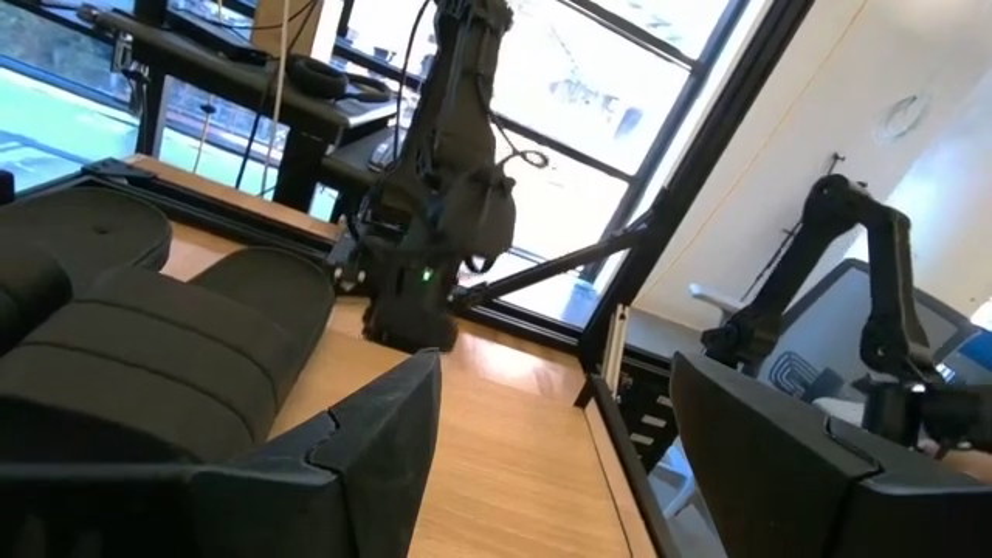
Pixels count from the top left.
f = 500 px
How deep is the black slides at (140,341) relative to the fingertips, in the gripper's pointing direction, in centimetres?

7.9 centimetres.

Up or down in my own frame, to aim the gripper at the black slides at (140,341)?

It's down.

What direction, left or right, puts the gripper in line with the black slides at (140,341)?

My answer: left.

